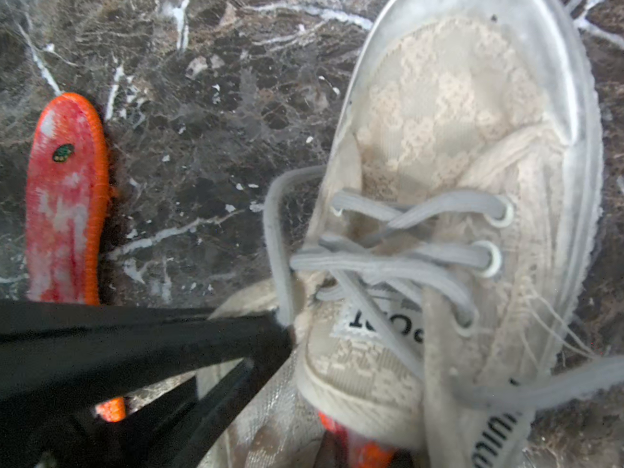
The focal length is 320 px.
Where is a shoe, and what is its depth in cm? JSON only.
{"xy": [429, 385], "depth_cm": 7.7}
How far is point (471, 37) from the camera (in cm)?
10.8
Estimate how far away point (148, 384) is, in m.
0.08
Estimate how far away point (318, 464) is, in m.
0.08
